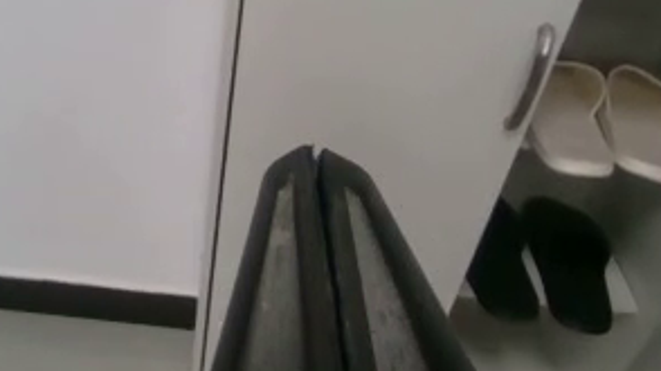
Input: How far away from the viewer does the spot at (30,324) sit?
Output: Roughly 99.5 cm from the viewpoint.
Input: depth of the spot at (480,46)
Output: Estimated at 51.8 cm.
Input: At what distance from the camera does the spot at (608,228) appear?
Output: That's 86.9 cm.
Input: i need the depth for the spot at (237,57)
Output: Somewhere near 49.2 cm.
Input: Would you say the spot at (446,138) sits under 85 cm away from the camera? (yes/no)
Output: Yes.
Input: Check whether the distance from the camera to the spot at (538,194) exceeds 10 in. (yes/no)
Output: Yes.
